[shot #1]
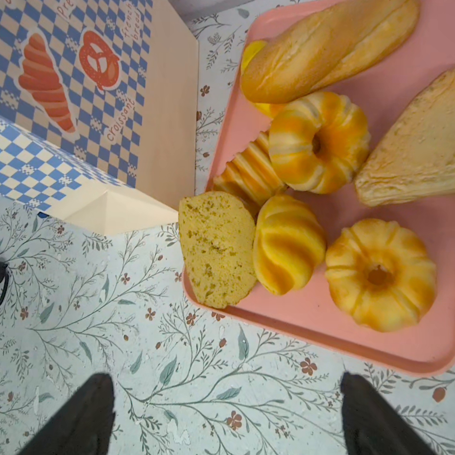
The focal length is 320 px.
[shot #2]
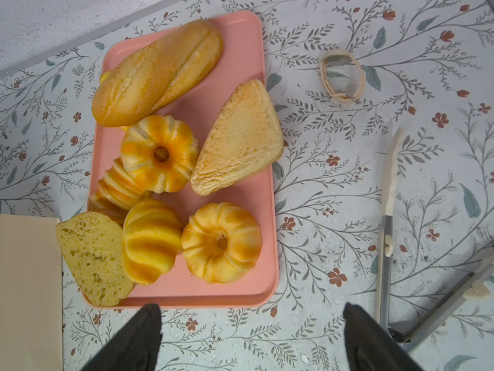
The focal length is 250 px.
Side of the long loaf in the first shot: right.
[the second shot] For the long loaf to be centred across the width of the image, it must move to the right.
